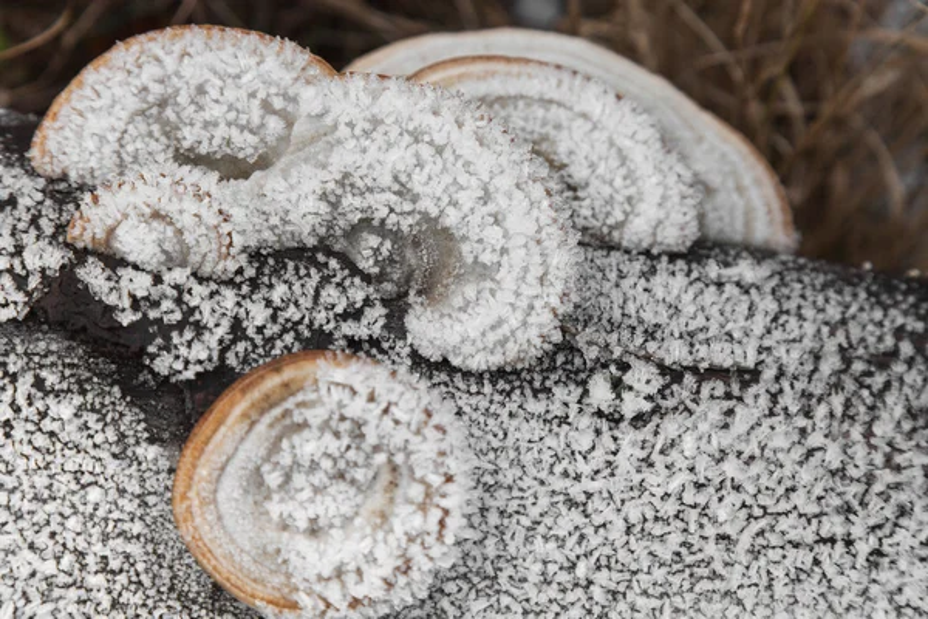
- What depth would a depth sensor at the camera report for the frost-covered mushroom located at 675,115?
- About 20.1cm.
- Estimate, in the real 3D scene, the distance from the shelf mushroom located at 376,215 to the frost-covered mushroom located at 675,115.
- Best guess: 5.9cm.
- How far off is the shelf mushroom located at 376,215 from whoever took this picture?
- Roughly 17.0cm from the viewpoint.
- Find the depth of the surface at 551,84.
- That's 18.4cm.
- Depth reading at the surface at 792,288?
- I'd say 19.3cm.
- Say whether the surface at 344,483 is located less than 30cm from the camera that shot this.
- Yep.
